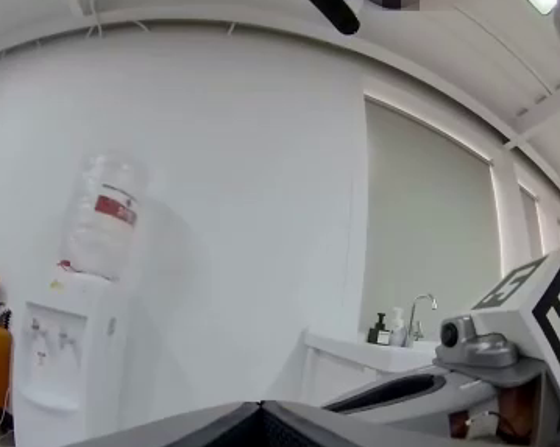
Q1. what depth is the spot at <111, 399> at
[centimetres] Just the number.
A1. 56.8

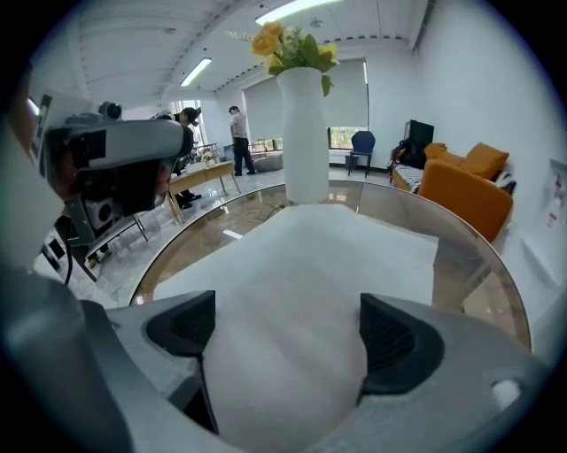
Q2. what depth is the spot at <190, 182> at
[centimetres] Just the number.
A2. 117.0

